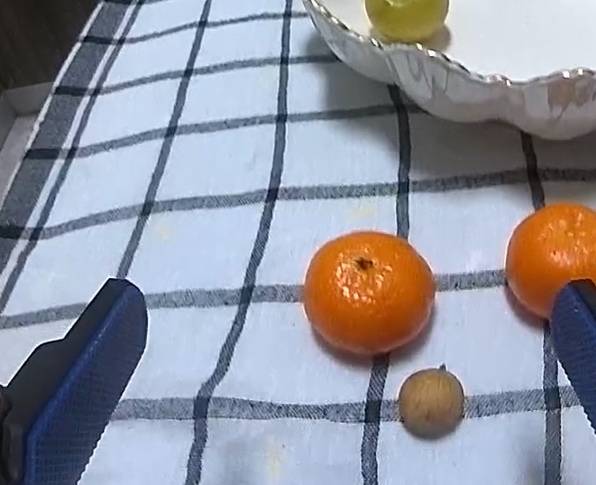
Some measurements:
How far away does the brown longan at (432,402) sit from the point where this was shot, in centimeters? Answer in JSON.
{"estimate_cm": 17.0}
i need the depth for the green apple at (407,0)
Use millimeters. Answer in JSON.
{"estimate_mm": 272}
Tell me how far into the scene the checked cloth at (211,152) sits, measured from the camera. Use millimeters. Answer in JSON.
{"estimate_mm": 282}
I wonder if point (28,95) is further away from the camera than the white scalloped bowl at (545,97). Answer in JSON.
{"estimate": true}
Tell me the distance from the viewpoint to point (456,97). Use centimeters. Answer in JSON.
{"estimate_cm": 21.4}
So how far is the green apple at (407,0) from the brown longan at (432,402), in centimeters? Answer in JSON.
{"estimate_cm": 20.8}
